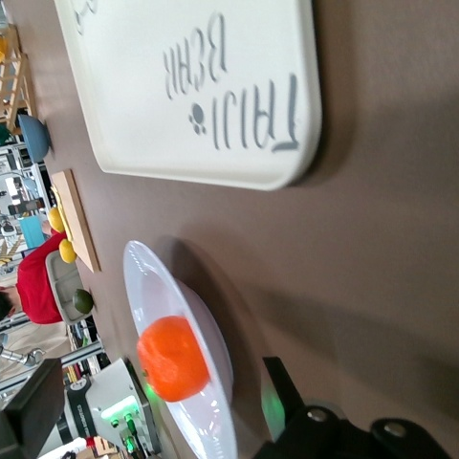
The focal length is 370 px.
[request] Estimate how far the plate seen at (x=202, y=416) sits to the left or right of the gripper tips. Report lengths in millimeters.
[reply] 27mm right.
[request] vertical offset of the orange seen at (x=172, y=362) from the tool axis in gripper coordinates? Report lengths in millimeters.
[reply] The gripper should go 65mm down.
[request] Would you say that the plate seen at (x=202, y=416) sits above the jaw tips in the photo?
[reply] No.
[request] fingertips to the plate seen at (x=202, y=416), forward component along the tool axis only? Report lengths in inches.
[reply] 6.8in forward.
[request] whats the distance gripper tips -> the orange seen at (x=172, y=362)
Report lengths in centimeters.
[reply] The orange seen at (x=172, y=362) is 14.9cm away.
